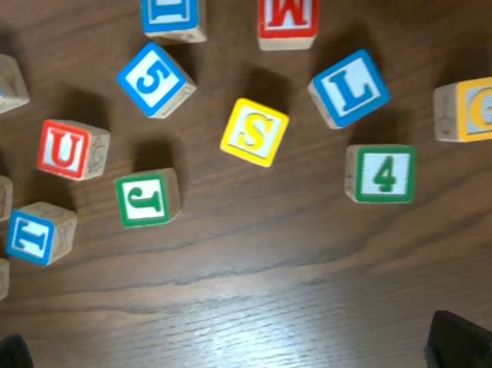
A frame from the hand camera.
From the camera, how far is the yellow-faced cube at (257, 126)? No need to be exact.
21 cm
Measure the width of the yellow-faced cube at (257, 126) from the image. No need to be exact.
3 cm
